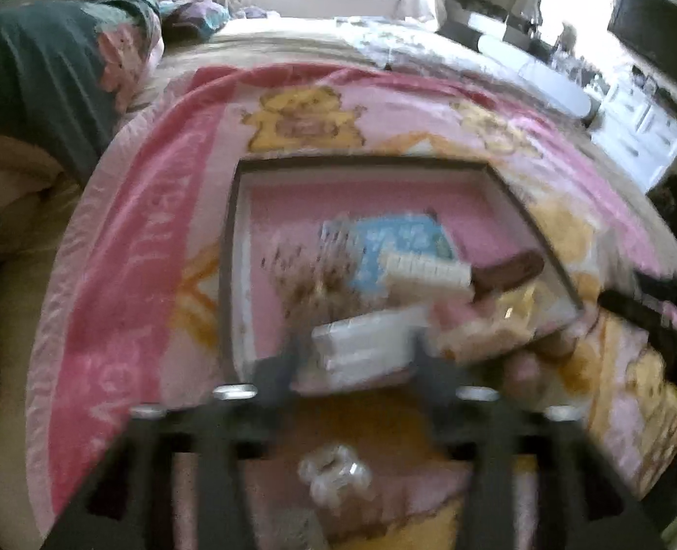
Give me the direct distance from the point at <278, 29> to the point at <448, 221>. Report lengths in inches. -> That's roughly 45 inches.
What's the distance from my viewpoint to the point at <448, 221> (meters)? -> Estimated at 0.30 meters.
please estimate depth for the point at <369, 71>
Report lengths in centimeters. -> Roughly 54 centimeters.
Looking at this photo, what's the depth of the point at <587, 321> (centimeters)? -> Approximately 25 centimeters.
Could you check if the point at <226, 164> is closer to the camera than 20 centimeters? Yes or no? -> no
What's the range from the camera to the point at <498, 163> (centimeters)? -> The camera is 41 centimeters from the point at <498, 163>.
